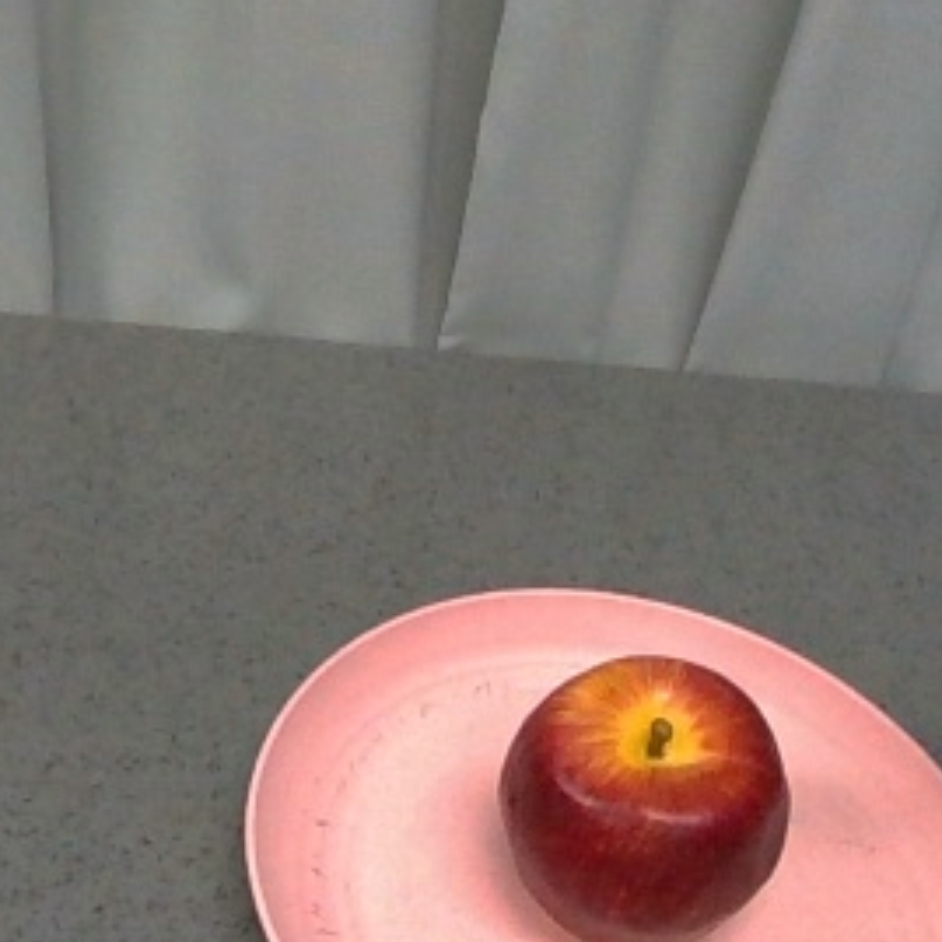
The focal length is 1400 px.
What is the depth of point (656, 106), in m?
0.648
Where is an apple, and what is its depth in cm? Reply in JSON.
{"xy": [646, 786], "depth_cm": 37.7}
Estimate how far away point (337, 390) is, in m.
0.683
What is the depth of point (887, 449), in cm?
67.0
